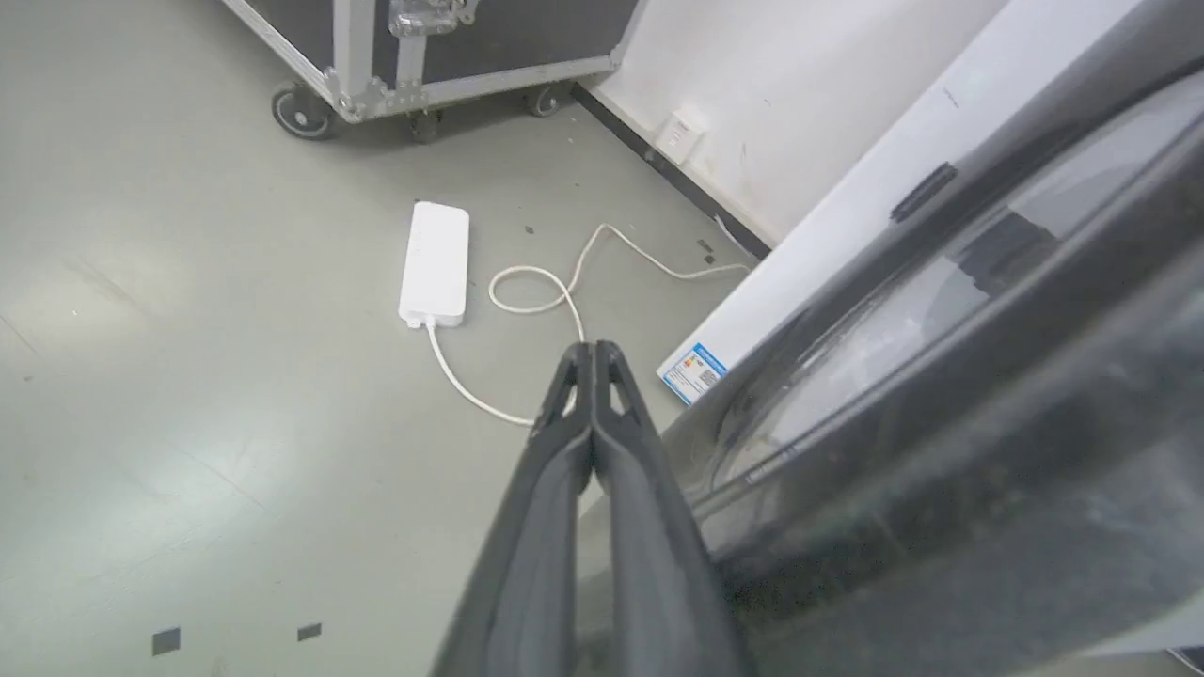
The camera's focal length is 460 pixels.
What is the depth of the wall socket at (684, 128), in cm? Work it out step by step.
True size ≈ 12.2 cm
Edges: (665, 156), (695, 113)
Size in the image = √((695 − 665)² + (156 − 113)²) = 52 px
Distance = focal length × true size ÷ size in the image = 460 × 12.2 ÷ 52 = 107.9 cm
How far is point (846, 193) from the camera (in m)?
0.46
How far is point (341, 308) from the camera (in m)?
0.66
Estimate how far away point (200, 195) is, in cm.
67.9
